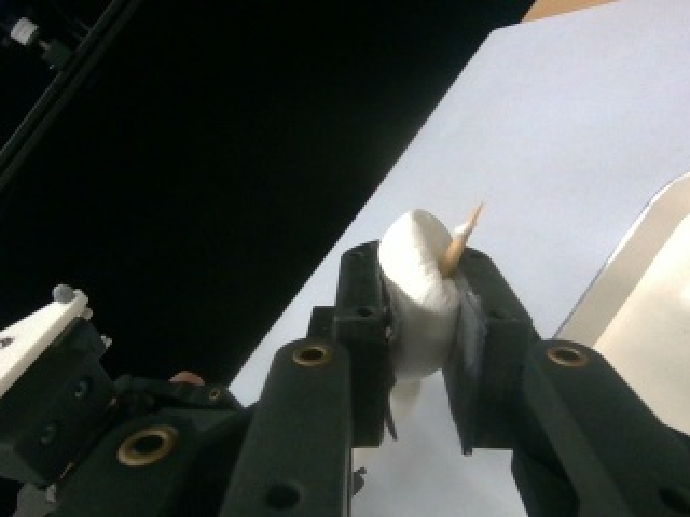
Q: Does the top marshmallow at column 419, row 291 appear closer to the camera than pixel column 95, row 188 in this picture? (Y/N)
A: Y
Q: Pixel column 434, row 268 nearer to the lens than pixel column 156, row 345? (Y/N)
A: Y
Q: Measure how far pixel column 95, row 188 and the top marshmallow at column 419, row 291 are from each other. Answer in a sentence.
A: The direct distance between pixel column 95, row 188 and the top marshmallow at column 419, row 291 works out to 0.992 metres.
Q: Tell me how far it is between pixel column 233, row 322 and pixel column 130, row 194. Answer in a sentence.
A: Pixel column 233, row 322 and pixel column 130, row 194 sit about 0.343 metres from each other.
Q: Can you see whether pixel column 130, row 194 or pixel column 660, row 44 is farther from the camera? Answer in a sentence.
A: Looking at pixel column 130, row 194 and pixel column 660, row 44, the one further back is pixel column 130, row 194.
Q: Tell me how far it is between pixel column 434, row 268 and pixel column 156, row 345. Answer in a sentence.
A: Going straight from pixel column 434, row 268 to pixel column 156, row 345 covers 1.053 metres.
